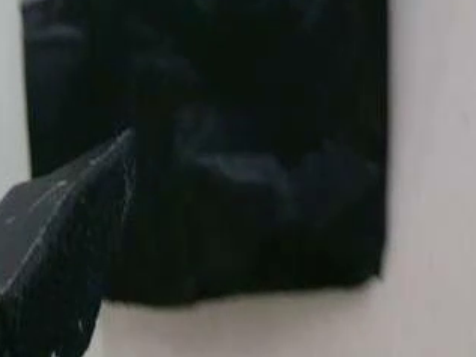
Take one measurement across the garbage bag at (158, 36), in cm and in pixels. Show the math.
True size: about 31.2 cm
Opposite edges: (26, 36), (386, 36)
Apparent size = 386 - 26 = 360 px
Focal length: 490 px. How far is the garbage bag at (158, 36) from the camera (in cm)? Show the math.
Depth = focal length * true size / apparent size = 490 * 31.2 / 360 = 42.5 cm
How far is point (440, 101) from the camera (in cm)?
41.2
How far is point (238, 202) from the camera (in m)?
0.419
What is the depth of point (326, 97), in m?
0.407
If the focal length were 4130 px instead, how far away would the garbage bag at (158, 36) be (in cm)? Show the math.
Depth = focal length * true size / apparent size = 4130 * 31.2 / 360 = 357.9 cm
